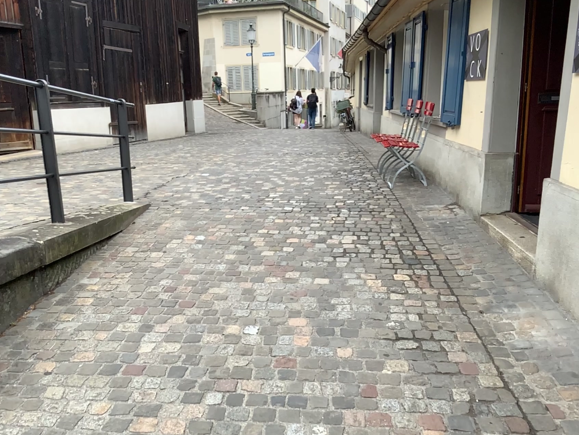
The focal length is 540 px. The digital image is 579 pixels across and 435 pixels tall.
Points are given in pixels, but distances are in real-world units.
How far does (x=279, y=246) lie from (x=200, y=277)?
81 centimetres

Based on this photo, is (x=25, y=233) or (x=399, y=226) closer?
(x=25, y=233)

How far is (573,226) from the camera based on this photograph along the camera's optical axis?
2787mm

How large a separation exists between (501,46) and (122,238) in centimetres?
331

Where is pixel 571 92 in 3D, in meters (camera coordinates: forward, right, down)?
(2.80, 1.42, -0.63)

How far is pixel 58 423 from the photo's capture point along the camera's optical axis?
7.07ft

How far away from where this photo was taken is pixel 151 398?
2324mm

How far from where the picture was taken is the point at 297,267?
3.78 meters

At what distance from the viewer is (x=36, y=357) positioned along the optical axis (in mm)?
2659

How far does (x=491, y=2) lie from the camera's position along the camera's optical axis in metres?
4.23

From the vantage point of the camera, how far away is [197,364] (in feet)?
8.45

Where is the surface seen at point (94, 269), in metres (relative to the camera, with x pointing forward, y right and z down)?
(3.74, -1.35, 0.36)

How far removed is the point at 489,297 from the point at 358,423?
1.42 m

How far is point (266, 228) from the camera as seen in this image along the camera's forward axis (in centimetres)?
467

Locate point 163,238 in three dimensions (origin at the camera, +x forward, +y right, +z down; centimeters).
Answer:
(437, -101, 17)

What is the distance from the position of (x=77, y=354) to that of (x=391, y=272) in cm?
202

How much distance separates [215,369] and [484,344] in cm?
133

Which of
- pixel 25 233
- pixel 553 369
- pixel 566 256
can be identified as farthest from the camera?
pixel 25 233

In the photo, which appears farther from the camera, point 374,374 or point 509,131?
point 509,131

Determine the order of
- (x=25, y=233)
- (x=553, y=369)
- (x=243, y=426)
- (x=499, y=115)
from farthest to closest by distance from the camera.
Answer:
(x=499, y=115)
(x=25, y=233)
(x=553, y=369)
(x=243, y=426)

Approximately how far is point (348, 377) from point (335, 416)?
288 millimetres

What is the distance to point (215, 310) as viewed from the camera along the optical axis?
313 centimetres

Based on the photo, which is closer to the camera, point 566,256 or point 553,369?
point 553,369
